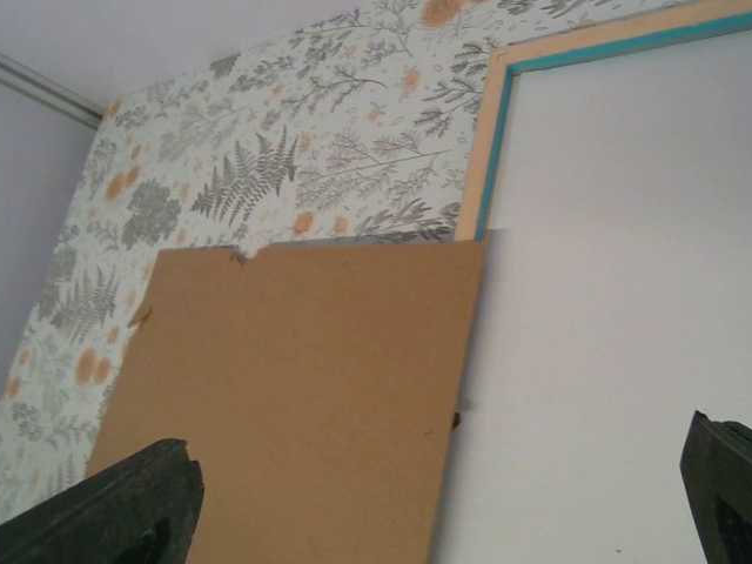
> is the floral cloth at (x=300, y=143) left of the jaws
yes
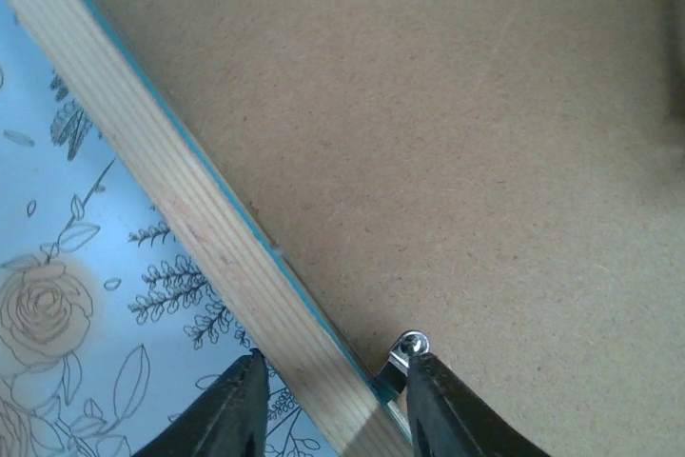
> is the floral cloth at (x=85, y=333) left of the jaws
yes
